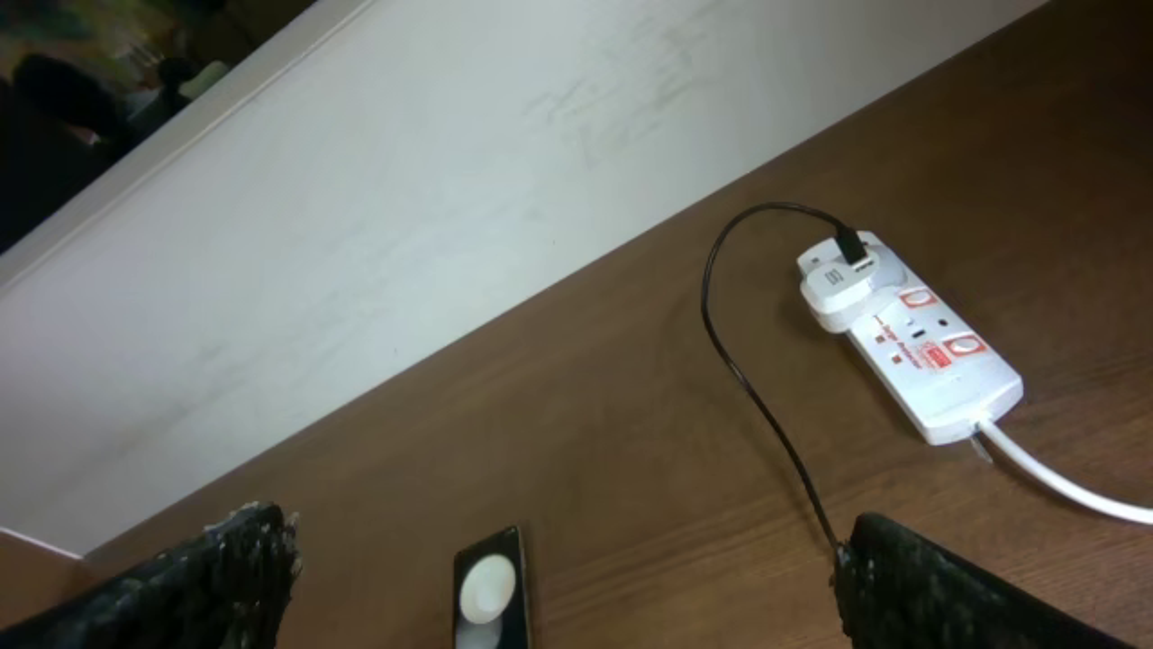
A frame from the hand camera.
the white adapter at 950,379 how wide around 7.1 cm
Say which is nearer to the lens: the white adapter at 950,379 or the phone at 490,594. the white adapter
